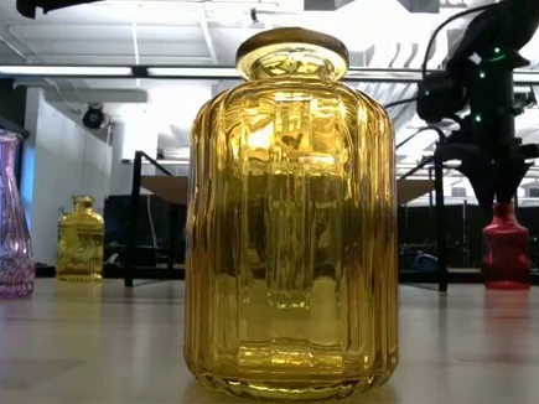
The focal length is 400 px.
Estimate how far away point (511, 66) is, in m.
0.556
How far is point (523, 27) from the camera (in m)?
0.544
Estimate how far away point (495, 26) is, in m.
0.554
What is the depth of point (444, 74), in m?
0.632
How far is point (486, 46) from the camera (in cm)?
56.3
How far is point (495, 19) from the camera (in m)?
0.556
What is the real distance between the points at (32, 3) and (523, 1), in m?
0.633
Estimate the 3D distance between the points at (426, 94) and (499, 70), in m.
0.105
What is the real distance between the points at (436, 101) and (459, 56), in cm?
6.8
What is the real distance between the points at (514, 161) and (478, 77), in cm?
13.2
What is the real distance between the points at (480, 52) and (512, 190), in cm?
20.1
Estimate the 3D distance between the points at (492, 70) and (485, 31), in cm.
5.4
